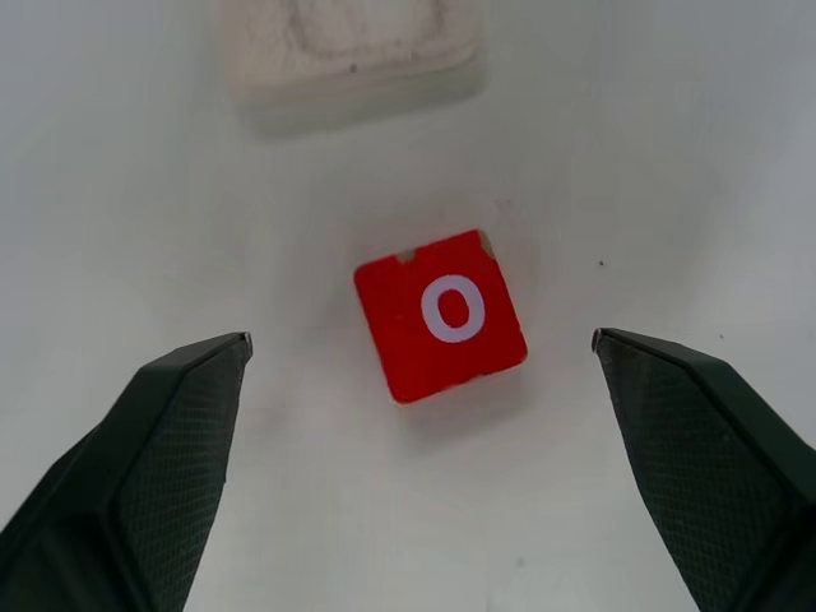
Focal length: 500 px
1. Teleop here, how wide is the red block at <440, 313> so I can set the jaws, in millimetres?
The real-world width of the red block at <440, 313> is close to 32 millimetres.
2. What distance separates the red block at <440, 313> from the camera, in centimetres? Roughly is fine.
The red block at <440, 313> has a depth from the camera of 11 centimetres.
